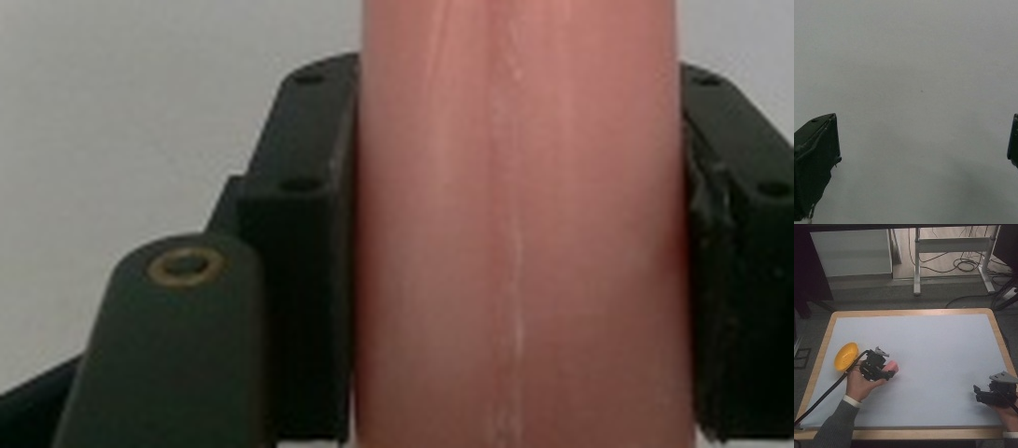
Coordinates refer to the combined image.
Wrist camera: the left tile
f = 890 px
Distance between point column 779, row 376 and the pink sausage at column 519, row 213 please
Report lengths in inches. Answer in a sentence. Point column 779, row 376 and the pink sausage at column 519, row 213 are 1.1 inches apart.
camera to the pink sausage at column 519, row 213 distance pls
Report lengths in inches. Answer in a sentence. In camera coordinates, the pink sausage at column 519, row 213 has a depth of 2.7 inches.
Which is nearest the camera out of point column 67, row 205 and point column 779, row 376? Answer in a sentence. Of the two, point column 67, row 205 and point column 779, row 376, the one nearest the camera is point column 779, row 376.
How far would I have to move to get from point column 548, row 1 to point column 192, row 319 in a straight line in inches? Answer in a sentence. Measured point to point, point column 548, row 1 and point column 192, row 319 are 1.5 inches apart.
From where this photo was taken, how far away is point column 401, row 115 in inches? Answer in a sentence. From the lens, point column 401, row 115 is about 2.9 inches away.
